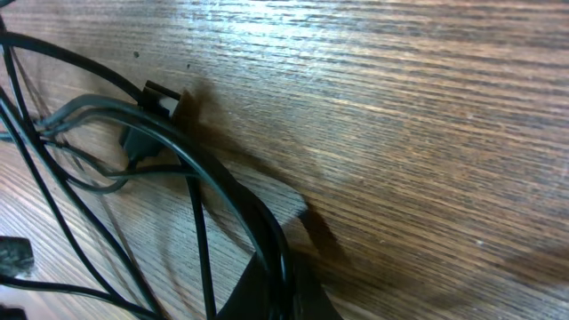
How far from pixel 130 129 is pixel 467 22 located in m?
0.109

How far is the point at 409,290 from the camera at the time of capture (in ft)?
0.262

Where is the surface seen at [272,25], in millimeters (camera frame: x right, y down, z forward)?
(-3, -36, 78)

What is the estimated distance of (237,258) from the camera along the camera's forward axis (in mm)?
111

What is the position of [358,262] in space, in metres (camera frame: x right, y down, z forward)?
(0.023, 0.031, 0.085)

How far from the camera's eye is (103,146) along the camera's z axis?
0.136 m

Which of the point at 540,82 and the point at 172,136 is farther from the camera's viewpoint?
the point at 172,136

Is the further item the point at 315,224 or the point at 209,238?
the point at 209,238

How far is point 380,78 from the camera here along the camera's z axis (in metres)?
0.069

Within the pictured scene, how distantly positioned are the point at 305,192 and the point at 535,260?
0.184 feet

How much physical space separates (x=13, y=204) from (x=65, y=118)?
0.144 meters

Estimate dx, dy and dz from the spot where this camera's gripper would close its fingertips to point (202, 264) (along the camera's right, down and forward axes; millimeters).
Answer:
(-33, 9, 24)

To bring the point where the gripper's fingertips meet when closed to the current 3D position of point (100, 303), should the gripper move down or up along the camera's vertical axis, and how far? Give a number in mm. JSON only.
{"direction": "down", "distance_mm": 63}

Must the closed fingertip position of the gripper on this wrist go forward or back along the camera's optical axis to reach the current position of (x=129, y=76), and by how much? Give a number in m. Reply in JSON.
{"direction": "forward", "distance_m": 0.019}

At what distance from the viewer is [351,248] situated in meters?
0.085

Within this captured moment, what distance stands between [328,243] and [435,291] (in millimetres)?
31

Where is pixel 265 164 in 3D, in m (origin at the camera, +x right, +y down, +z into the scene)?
(-0.005, 0.002, 0.092)

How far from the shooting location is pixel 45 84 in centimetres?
14.9

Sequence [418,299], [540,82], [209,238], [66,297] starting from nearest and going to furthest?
[540,82] → [418,299] → [209,238] → [66,297]

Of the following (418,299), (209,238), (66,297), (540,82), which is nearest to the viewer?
(540,82)

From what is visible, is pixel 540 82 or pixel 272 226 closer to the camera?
pixel 540 82

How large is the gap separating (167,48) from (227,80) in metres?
0.028

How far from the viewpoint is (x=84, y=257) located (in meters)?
0.182

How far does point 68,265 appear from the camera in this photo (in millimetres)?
203

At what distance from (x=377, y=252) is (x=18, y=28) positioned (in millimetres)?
199

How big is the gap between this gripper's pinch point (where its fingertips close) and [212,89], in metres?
0.062

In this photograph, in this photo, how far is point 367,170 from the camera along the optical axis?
76 millimetres
